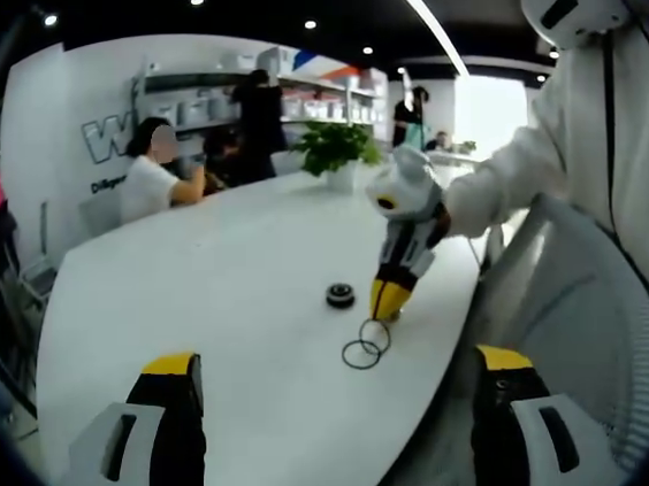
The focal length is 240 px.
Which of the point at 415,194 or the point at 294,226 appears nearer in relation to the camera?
the point at 415,194

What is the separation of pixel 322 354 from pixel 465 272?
298mm

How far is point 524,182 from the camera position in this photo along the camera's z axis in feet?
0.827

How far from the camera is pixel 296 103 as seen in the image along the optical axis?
2.570m

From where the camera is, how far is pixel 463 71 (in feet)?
11.081

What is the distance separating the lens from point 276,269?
44.8cm

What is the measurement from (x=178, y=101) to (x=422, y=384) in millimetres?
2376

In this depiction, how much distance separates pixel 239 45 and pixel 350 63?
2.187 m

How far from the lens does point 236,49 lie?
85.80 inches

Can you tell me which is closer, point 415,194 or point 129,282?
point 415,194

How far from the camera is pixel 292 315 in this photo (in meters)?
0.330

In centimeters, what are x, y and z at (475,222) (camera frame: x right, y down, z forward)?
(20.3, -2.8, 28.2)

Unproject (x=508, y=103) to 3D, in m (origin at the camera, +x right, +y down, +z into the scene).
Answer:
(3.616, -2.766, 3.220)

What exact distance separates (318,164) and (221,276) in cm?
65.7

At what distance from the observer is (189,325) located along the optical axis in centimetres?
30.6

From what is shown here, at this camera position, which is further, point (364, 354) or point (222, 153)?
point (222, 153)

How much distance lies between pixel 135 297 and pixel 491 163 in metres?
0.652

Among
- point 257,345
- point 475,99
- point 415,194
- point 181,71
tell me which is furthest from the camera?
point 475,99

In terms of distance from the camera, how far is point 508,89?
3.078 m

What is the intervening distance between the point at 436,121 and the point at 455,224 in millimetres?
5322

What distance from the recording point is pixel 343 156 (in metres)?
0.889

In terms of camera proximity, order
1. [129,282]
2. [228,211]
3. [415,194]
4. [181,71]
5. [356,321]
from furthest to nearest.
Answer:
[181,71]
[228,211]
[129,282]
[356,321]
[415,194]

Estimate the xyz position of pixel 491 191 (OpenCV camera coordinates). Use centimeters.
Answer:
(22.7, -7.0, 27.0)
